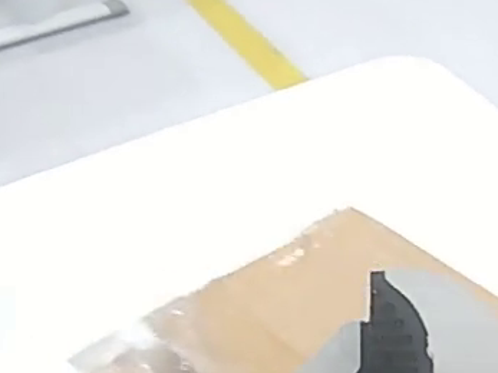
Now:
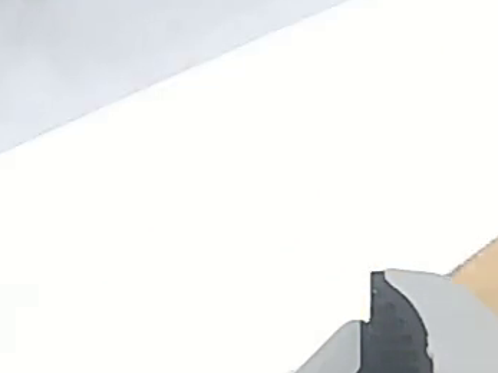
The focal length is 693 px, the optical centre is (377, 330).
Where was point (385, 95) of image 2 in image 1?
[243, 183]
